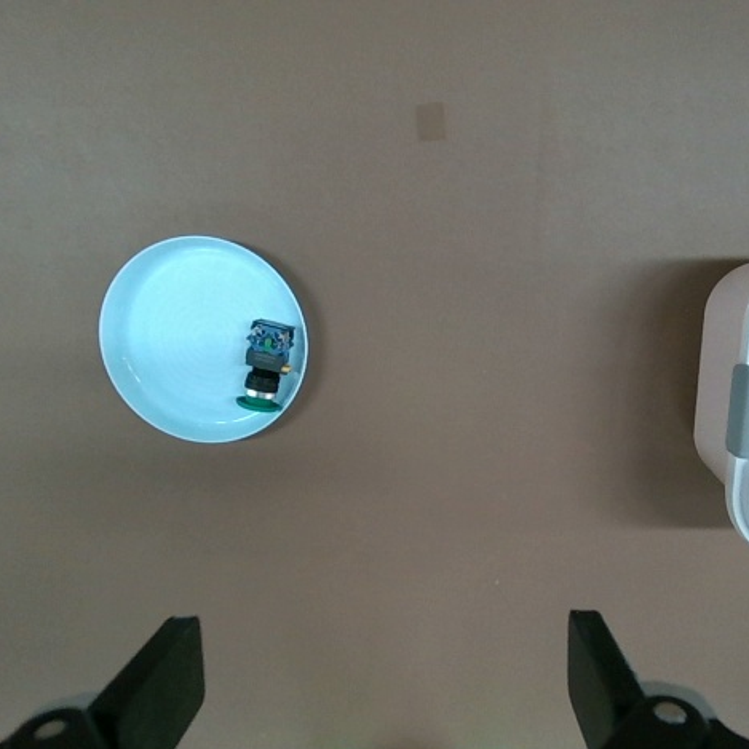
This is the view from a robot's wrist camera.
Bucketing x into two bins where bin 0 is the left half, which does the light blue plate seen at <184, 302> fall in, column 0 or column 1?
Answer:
column 0
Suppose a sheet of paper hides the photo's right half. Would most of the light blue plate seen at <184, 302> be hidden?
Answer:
no
